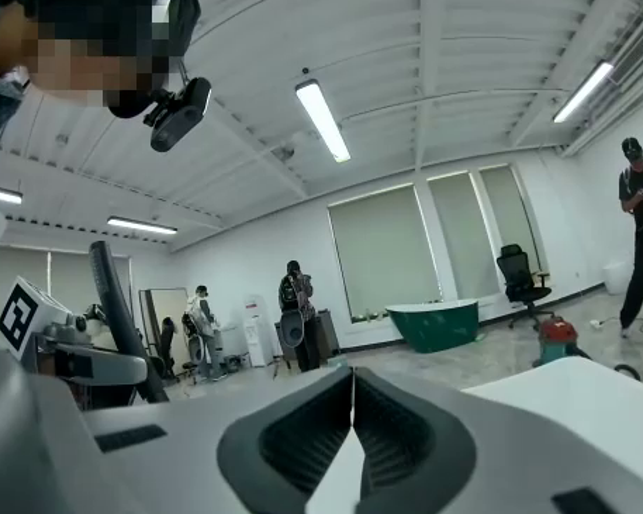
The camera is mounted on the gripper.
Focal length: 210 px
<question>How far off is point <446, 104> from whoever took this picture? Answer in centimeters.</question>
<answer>203.0</answer>
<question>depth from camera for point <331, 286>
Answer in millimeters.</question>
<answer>3607</answer>
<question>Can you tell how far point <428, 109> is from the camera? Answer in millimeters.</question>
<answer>1943</answer>
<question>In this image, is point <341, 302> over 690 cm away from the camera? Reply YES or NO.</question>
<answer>NO</answer>
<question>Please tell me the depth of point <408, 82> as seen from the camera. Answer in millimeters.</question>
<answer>1759</answer>
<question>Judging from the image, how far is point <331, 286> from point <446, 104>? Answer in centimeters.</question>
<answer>319.0</answer>
